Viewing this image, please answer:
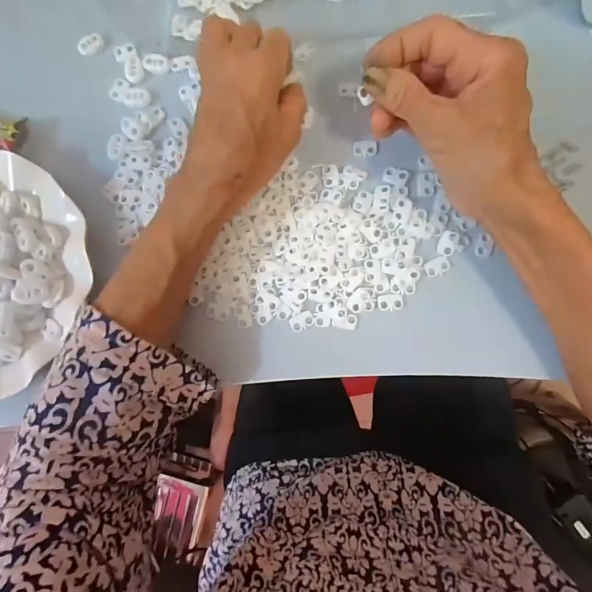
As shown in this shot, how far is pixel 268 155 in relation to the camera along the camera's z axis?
0.23 meters

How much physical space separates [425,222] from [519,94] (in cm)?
9.6

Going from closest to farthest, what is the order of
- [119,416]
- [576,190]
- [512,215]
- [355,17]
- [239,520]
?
1. [512,215]
2. [119,416]
3. [576,190]
4. [355,17]
5. [239,520]

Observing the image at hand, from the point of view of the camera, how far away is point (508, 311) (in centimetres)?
26.1

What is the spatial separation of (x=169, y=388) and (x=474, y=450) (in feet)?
1.32

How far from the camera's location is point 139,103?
0.29 meters

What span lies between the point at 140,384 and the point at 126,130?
202 mm

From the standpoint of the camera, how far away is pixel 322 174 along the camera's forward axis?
281 mm

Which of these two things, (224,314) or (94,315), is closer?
(94,315)

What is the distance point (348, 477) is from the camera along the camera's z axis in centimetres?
35.5

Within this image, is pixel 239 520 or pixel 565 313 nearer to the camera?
pixel 565 313

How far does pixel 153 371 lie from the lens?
0.23 meters

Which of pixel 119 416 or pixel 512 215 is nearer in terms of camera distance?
pixel 512 215

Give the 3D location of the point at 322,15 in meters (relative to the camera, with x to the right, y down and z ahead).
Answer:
(0.022, -0.240, 0.307)

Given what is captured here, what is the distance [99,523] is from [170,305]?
0.436 ft

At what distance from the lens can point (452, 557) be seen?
280 mm

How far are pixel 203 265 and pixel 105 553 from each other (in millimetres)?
186

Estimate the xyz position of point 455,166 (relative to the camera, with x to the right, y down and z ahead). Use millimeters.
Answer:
(91, -73, 204)

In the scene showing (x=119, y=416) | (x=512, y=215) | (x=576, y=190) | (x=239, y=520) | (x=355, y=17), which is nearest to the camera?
(x=512, y=215)

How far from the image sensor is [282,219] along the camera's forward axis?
273 millimetres

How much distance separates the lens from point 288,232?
274 mm

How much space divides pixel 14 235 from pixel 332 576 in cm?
33.9

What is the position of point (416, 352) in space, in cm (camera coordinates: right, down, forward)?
(9.9, 4.6, 29.6)
